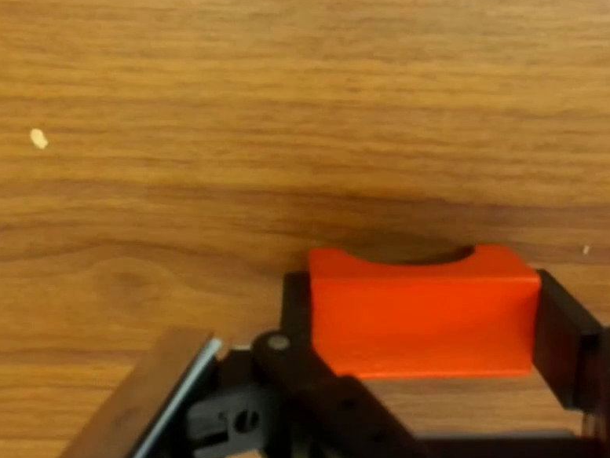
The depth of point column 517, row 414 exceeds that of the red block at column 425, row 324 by 4.6 cm.
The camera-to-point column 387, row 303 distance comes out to 15.0 cm.
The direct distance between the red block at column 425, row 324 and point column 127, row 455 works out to 8.7 cm.
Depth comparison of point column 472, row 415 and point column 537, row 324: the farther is point column 472, row 415.
